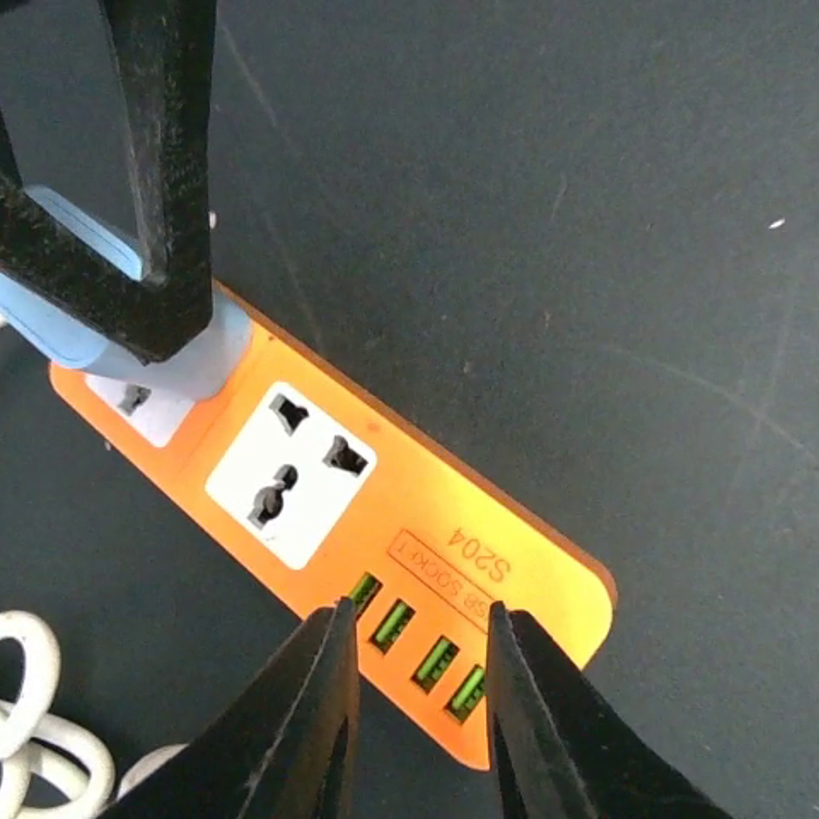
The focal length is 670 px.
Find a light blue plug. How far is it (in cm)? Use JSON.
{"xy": [198, 371], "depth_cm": 15.9}
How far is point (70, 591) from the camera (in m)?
0.212
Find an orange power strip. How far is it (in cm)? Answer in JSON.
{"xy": [319, 487], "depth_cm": 15.6}
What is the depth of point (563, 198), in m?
0.180
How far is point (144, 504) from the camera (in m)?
0.208
